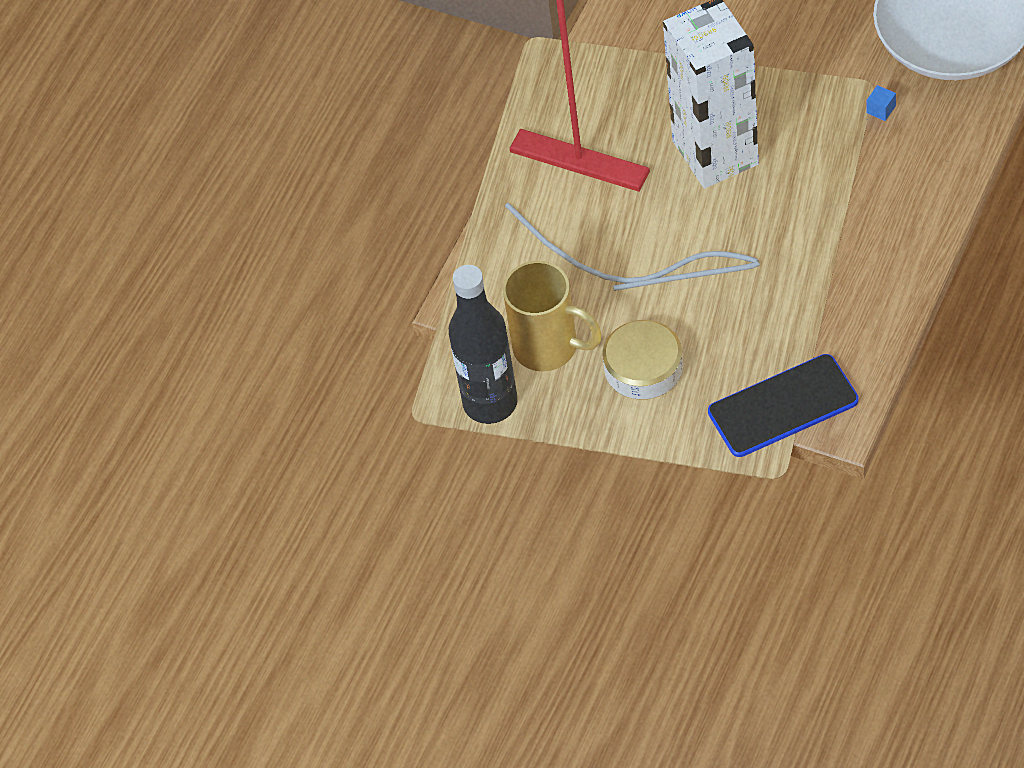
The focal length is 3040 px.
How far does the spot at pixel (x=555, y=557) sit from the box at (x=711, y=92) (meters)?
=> 0.88 metres.
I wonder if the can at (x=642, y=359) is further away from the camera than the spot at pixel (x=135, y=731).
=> No.
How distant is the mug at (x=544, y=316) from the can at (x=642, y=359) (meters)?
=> 0.12 metres.
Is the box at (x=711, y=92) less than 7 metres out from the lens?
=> Yes.
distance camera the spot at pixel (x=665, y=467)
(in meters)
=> 4.01 metres.
